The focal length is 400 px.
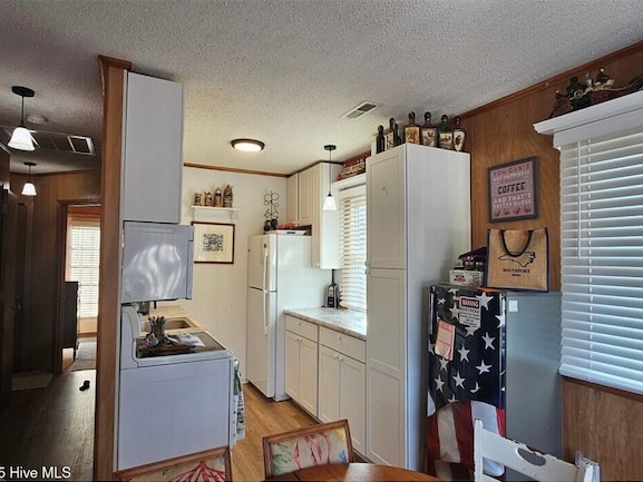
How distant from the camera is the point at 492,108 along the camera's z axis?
2.55 meters

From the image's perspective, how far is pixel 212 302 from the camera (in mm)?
4386

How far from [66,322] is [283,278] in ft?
11.2

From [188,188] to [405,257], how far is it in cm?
273

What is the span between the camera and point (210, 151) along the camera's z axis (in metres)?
3.76

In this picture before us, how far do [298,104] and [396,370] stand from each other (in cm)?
178

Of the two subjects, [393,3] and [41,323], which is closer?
[393,3]

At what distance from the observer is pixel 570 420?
2.10 metres

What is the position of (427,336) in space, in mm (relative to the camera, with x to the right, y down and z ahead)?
(650, 589, 2490)

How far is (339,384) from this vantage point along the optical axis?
318 cm

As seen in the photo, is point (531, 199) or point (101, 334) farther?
point (531, 199)

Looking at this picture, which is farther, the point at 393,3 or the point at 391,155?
the point at 391,155

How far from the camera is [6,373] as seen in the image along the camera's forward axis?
3756mm

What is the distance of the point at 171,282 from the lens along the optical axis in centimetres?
215

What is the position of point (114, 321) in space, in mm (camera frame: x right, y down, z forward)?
(-1021, 395, 1980)

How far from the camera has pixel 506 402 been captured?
1.95 m

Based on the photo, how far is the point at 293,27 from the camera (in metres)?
1.72

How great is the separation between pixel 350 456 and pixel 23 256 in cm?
504

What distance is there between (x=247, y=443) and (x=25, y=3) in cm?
296

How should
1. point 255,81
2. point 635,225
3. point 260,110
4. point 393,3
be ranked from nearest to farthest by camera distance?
point 393,3
point 635,225
point 255,81
point 260,110

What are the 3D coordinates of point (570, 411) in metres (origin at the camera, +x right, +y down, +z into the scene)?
(1.29, 0.88, 2.11)

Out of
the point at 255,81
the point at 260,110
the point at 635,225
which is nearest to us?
the point at 635,225

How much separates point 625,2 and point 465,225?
4.57 feet
